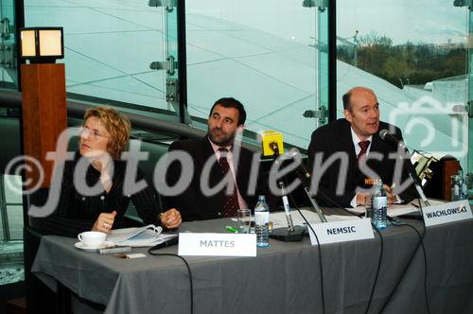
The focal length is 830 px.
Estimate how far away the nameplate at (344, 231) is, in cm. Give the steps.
Edges: (309, 235), (372, 228)
Actual size ~ 26.4 cm
Size in the image = sqrt((372 - 309)**2 + (235 - 228)**2) = 63 px
Depth = focal length * actual size / size in the image = 830 * 26.4 / 63 = 347.8 cm
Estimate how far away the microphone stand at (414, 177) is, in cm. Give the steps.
Edges: (402, 142), (402, 203)
Actual size ~ 28.3 cm
Size in the image = 203 - 142 = 61 px
Depth = focal length * actual size / size in the image = 830 * 28.3 / 61 = 385.1 cm
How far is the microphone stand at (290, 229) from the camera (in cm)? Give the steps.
Edges: (275, 143), (274, 238)
Actual size ~ 39.1 cm
Size in the image = sqrt((275 - 274)**2 + (238 - 143)**2) = 95 px
Depth = focal length * actual size / size in the image = 830 * 39.1 / 95 = 341.6 cm
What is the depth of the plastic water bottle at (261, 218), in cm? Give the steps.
Edges: (261, 195), (261, 247)
Actual size ~ 20.7 cm
Size in the image = 247 - 195 = 52 px
Depth = focal length * actual size / size in the image = 830 * 20.7 / 52 = 330.4 cm
